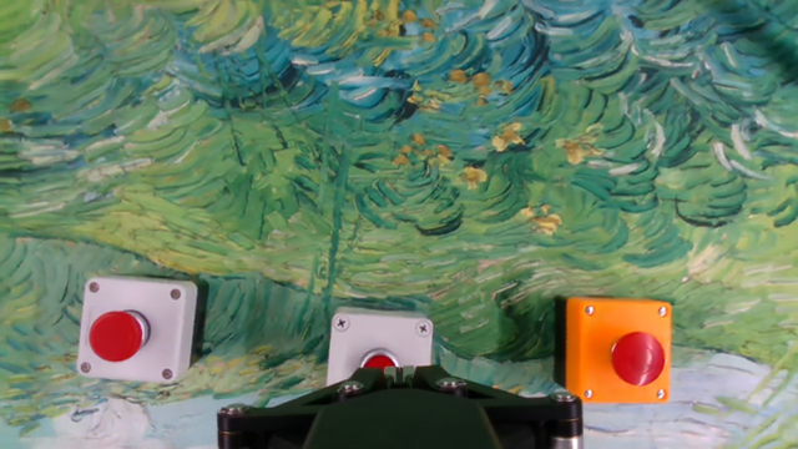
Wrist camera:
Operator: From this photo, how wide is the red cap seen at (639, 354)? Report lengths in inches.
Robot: Somewhere near 1.5 inches.
